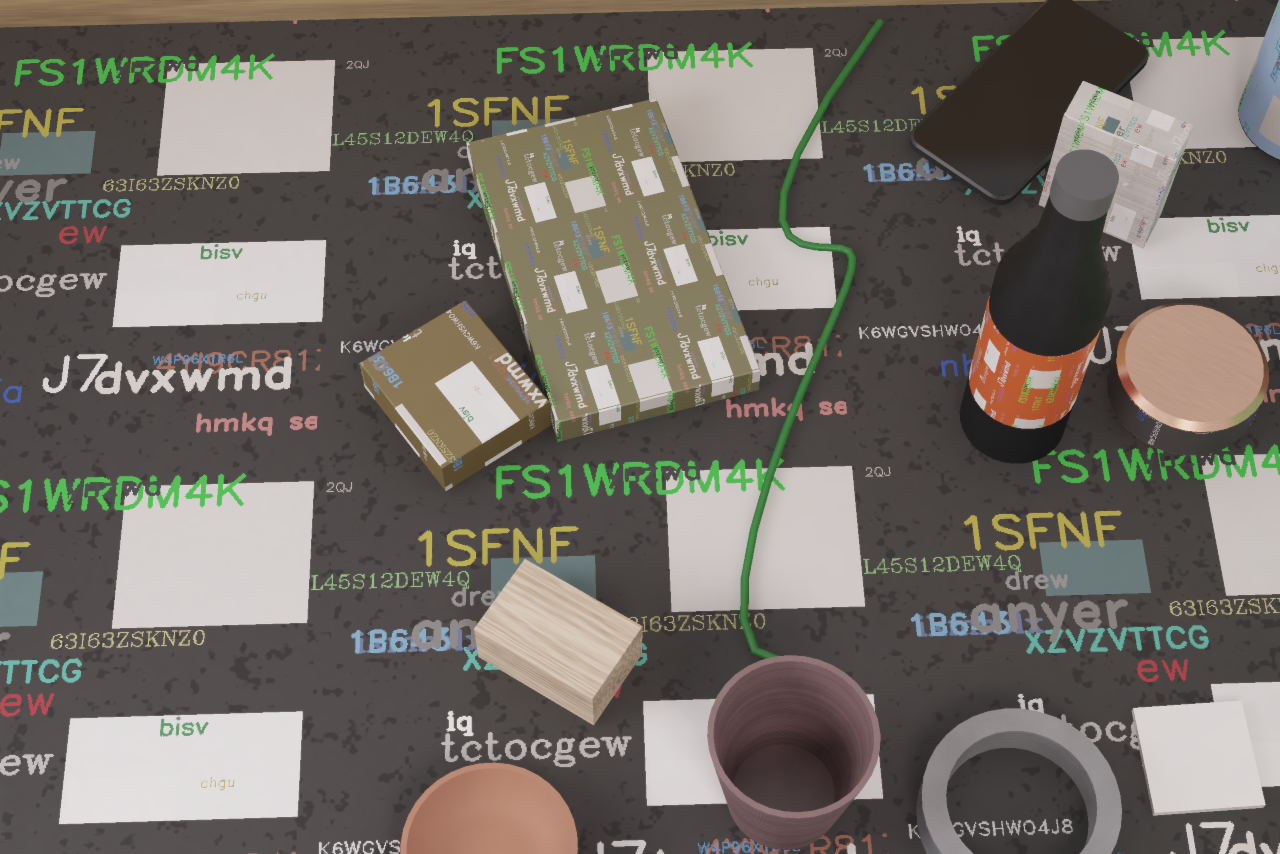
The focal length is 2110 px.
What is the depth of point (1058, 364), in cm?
109.7
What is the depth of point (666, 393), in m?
1.185
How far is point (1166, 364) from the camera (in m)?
1.181
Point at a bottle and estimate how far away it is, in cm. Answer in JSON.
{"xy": [1043, 318], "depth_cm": 106.5}
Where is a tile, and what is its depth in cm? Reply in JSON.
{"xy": [1197, 758], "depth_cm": 109.8}
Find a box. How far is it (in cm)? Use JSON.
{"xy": [1132, 149], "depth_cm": 119.6}
